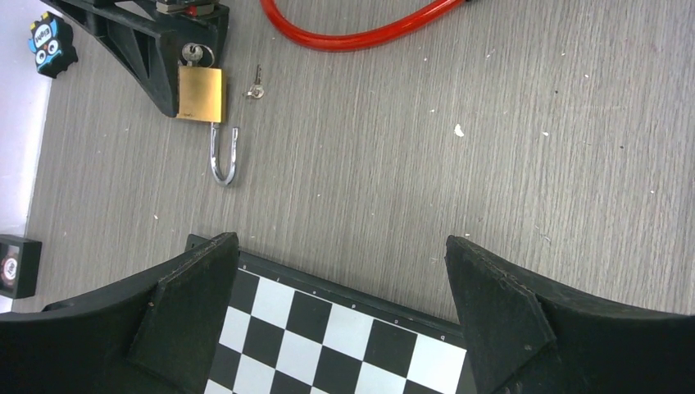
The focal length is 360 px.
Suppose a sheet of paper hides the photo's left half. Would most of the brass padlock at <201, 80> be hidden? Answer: yes
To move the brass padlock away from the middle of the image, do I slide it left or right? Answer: left
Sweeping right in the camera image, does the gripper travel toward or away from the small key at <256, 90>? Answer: away from
